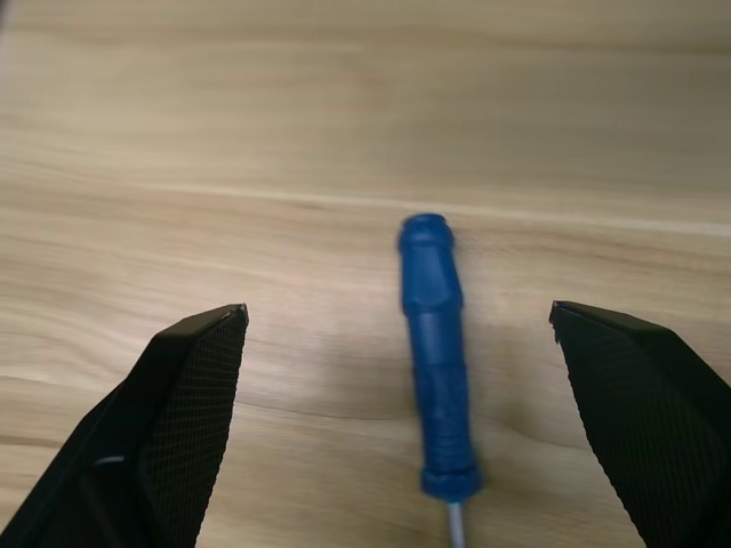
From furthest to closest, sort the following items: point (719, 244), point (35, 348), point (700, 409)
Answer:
point (35, 348)
point (719, 244)
point (700, 409)

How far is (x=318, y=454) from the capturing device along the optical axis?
0.515 feet

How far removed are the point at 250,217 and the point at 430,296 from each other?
0.08 metres

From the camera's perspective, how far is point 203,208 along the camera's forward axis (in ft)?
0.60

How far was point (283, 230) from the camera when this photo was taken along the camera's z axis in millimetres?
176

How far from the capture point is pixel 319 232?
17.3 cm

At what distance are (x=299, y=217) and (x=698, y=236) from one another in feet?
0.47

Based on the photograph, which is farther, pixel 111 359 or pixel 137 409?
pixel 111 359

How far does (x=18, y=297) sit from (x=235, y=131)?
11.8 centimetres

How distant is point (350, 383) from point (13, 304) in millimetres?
152

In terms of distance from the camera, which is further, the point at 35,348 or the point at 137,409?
the point at 35,348

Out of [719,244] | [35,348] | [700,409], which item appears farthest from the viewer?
[35,348]

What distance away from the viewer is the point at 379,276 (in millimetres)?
167

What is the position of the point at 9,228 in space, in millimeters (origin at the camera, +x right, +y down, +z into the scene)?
(-160, -21, 199)

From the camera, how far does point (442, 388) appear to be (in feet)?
0.48

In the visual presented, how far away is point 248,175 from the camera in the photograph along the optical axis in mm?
183

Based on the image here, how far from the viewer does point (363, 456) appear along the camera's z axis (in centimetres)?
15.5

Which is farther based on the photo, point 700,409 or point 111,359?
point 111,359

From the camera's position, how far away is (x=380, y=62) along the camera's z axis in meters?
0.18

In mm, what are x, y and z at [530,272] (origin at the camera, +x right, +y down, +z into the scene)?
(58, -1, 158)

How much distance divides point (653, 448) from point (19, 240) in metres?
0.24

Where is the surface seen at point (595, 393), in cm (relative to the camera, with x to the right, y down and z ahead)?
(4.4, 2.2, 8.4)

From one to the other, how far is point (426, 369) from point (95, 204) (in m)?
0.16
